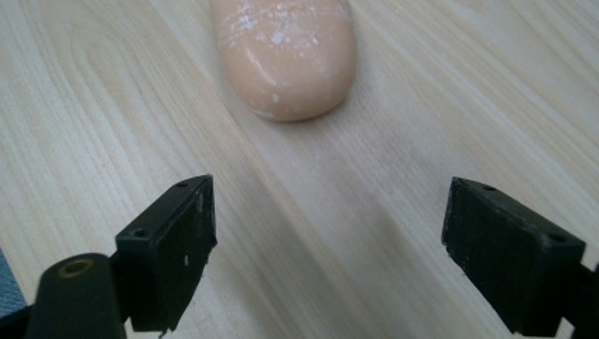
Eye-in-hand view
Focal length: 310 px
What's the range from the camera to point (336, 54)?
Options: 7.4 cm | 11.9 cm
11.9 cm
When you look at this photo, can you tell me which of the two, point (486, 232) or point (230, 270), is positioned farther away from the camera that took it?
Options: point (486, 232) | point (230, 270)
point (230, 270)
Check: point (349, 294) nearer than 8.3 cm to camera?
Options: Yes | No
No
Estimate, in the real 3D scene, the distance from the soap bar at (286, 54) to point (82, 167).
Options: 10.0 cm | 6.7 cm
10.0 cm
